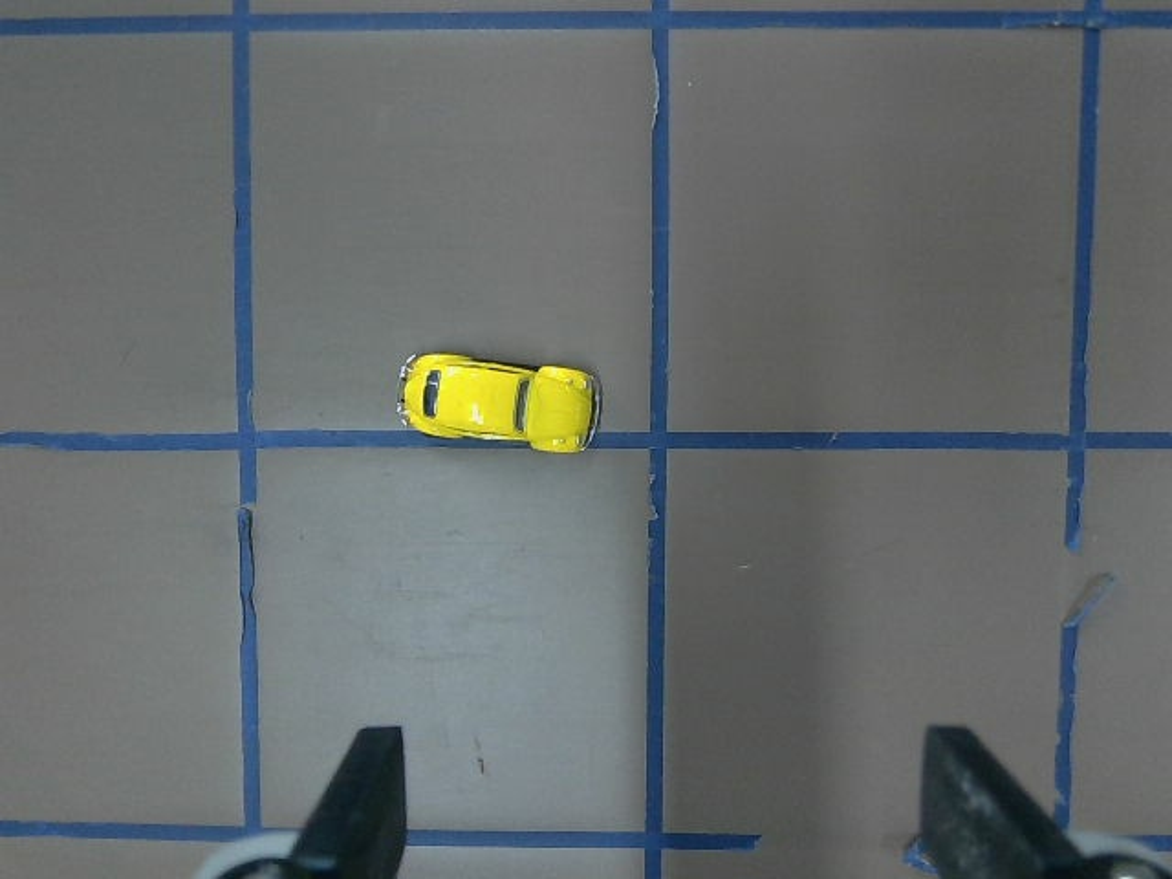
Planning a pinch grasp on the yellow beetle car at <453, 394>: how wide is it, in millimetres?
~43 millimetres.
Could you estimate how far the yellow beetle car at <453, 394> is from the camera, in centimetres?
~45.9 centimetres.
